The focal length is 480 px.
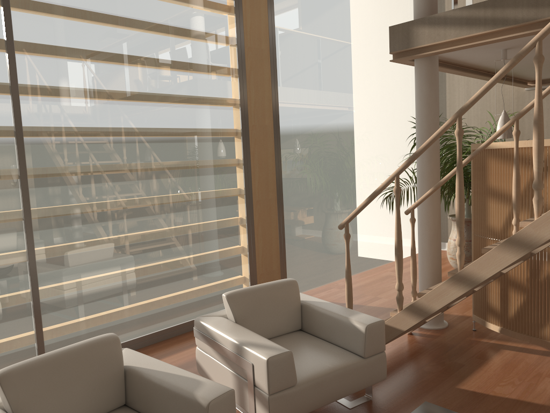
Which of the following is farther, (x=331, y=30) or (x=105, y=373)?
(x=331, y=30)

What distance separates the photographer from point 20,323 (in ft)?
11.6

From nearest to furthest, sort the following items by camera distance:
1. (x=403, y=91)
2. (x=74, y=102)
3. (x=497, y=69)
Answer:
1. (x=74, y=102)
2. (x=497, y=69)
3. (x=403, y=91)

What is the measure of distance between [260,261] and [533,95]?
4503mm

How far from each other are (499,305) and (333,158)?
9.11 feet

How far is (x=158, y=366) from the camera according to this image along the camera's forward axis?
7.93 ft

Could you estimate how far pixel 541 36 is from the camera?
241 centimetres

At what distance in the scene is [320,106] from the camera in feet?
19.0

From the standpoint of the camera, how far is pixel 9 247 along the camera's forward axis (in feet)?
11.3

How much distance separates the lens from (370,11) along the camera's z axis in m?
6.46

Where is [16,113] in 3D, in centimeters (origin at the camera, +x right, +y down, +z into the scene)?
(-186, -67, 343)

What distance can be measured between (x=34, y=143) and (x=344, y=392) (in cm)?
278

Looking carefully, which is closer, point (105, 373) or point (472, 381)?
point (105, 373)

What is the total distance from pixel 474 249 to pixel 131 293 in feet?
9.81

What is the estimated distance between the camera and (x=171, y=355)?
13.1ft

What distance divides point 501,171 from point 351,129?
2715 millimetres

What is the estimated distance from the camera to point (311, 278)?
5.80 metres

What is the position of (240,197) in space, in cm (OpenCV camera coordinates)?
(-35, -10, 494)

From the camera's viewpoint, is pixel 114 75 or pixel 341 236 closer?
pixel 114 75

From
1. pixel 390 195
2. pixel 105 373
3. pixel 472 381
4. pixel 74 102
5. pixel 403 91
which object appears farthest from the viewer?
pixel 403 91

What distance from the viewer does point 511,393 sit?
10.2ft

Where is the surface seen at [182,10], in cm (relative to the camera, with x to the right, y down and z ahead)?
(-85, -179, 437)

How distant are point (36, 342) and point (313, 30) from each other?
172 inches
